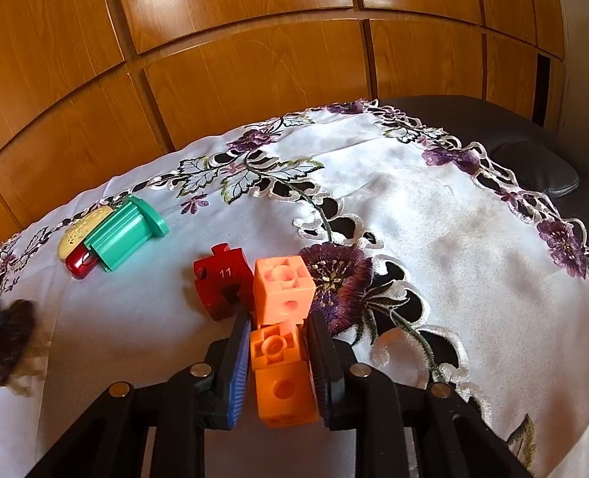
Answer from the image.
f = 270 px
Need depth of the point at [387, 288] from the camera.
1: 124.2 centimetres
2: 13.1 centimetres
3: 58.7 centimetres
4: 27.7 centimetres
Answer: 2
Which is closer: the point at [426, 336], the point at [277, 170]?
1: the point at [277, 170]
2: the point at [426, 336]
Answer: 2
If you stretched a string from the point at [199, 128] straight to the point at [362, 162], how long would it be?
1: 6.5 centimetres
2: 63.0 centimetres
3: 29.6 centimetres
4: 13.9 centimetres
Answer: 3
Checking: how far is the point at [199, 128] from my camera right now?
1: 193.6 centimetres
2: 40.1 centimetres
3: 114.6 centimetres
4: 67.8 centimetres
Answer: 2
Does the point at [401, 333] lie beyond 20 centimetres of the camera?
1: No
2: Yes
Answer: 1
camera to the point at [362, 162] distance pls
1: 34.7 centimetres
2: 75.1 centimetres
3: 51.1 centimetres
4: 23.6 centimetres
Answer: 4
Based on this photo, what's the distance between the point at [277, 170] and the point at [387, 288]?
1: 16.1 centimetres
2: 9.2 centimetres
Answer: 1
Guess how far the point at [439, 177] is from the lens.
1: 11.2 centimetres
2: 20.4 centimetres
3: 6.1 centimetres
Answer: 2
